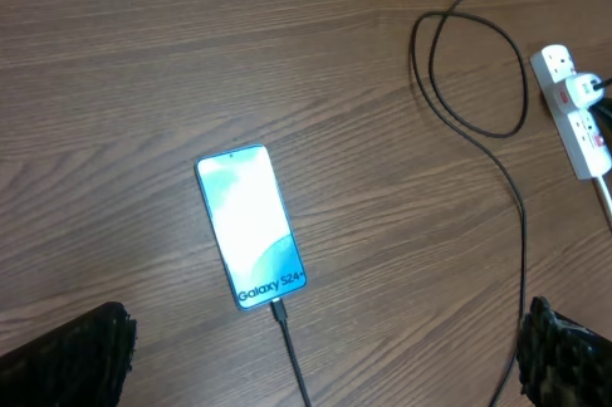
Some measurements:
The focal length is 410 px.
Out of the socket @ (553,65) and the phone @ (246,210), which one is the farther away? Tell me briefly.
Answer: I think the socket.
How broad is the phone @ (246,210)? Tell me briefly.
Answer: 0.075 m or so.
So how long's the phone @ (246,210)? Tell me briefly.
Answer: 0.156 m.
